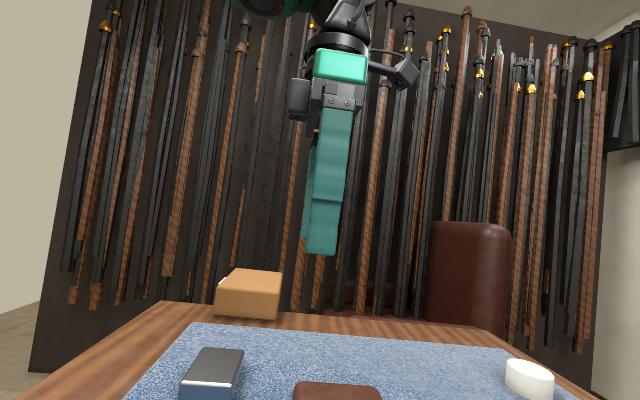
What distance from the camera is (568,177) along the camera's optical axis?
191.8 cm

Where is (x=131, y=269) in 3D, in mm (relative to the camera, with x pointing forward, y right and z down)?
(1767, -1174, 433)

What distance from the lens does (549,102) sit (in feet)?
6.093

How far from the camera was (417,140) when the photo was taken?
1758 millimetres

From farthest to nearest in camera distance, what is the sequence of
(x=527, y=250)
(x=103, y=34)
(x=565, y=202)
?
1. (x=565, y=202)
2. (x=527, y=250)
3. (x=103, y=34)

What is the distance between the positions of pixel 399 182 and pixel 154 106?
168.5 cm

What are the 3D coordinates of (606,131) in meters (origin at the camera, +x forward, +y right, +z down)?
(2.047, 2.067, -0.494)

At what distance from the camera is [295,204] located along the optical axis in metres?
1.880

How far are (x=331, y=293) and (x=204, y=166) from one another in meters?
1.105

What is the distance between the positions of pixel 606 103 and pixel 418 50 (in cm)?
142.4

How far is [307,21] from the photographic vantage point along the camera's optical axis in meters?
1.740

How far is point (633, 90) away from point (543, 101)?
577 millimetres

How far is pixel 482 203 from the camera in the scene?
1801mm

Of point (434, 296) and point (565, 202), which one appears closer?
point (434, 296)

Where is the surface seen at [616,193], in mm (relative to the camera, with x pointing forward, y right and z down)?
(2111, 2207, -48)

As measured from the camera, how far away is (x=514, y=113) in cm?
182.8

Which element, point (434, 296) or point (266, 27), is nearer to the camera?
point (434, 296)

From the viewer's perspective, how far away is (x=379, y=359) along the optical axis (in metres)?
0.717

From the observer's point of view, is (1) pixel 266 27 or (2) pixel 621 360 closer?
(1) pixel 266 27

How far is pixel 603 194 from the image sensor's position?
2098 mm

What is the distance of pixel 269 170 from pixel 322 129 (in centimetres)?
148.0

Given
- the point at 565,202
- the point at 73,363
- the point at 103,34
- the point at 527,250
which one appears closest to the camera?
the point at 73,363

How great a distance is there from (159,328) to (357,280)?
1.142m
